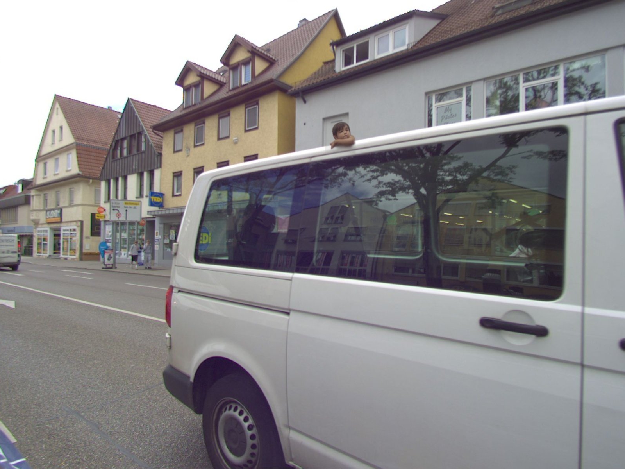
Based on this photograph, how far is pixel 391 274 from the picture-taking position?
3.44m

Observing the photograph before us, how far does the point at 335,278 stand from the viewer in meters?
3.72

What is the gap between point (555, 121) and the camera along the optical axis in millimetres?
1309

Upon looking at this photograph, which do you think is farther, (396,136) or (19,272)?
(19,272)

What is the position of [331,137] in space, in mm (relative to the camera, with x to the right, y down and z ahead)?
(85, -419, 1738)

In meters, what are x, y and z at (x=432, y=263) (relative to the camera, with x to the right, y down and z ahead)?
(0.99, 0.23, 3.25)

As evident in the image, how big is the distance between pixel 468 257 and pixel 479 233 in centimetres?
178

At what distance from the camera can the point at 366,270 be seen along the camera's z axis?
363 centimetres

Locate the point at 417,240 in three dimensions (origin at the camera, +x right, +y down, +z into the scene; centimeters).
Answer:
(42, 2, 157)

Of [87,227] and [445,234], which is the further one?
[87,227]

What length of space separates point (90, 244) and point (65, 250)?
3.46 m

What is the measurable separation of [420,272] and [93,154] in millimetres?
37636

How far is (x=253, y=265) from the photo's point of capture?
9.81 ft

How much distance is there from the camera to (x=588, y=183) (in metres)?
1.26

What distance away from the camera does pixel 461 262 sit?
3.10m

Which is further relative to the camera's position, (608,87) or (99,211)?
(99,211)

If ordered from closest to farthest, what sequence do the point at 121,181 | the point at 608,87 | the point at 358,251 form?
the point at 608,87, the point at 358,251, the point at 121,181

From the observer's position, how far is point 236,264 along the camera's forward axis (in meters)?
2.87

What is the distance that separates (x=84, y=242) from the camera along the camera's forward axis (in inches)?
1288

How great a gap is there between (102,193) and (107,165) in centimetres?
222

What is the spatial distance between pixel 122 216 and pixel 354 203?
78.0ft

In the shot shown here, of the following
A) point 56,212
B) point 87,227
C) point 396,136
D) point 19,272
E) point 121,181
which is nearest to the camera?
point 396,136

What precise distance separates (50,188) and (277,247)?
4266 centimetres
